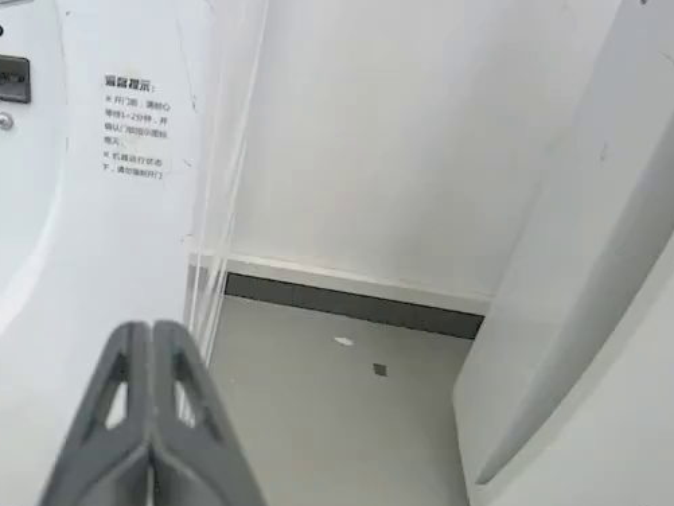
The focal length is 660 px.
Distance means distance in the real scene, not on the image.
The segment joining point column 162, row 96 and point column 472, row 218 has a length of 66.0 centimeters.
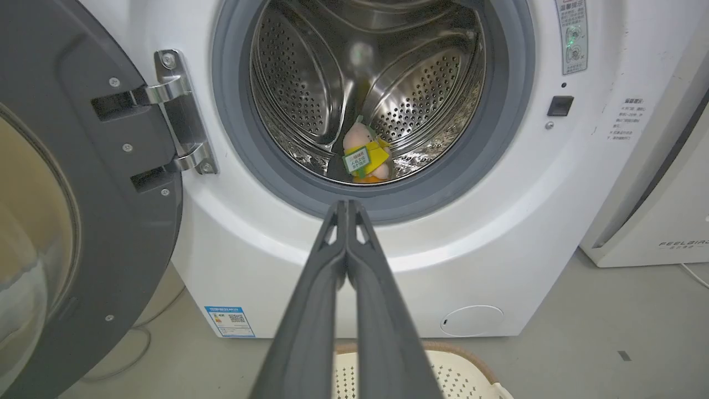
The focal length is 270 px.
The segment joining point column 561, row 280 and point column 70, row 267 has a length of 90.7 centimeters.
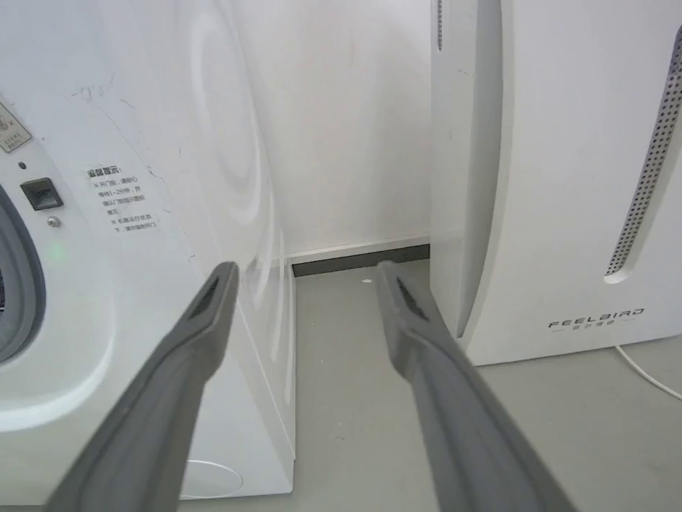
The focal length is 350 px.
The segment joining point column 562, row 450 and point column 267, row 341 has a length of 44.1 centimeters.
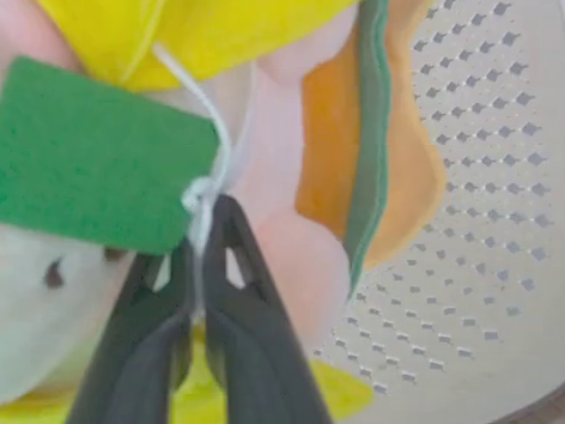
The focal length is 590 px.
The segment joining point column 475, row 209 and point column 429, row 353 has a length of 7.5 centimeters.
